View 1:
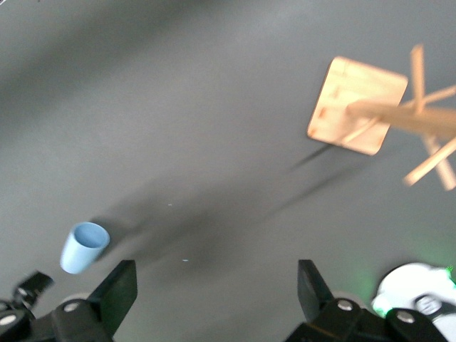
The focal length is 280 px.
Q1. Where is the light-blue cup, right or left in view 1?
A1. left

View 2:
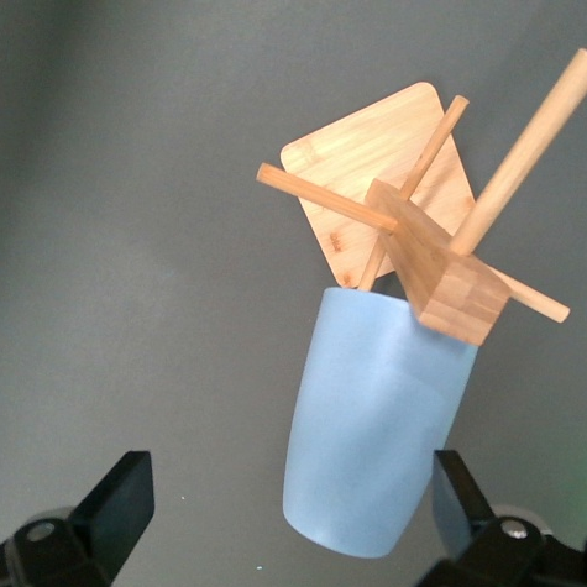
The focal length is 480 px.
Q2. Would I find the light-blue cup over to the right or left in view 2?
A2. right

